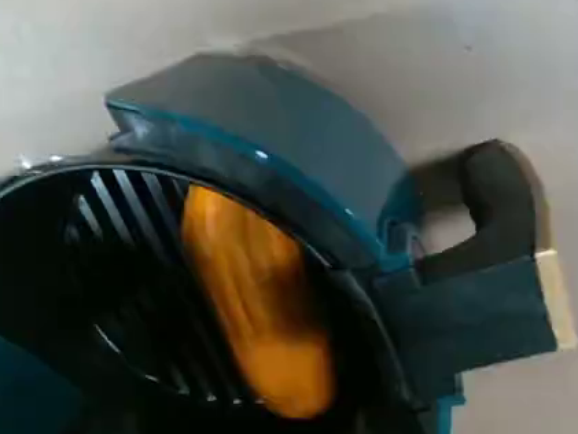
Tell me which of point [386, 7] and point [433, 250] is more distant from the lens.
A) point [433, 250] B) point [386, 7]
A
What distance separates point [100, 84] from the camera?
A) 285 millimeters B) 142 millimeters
A
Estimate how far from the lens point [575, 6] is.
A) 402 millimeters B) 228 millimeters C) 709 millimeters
B
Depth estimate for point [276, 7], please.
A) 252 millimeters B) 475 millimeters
A
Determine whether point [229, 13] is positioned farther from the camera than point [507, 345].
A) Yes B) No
A
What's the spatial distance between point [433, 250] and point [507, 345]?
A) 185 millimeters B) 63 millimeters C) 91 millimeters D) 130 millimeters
D
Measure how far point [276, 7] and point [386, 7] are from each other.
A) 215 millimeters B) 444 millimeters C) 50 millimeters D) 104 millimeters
C
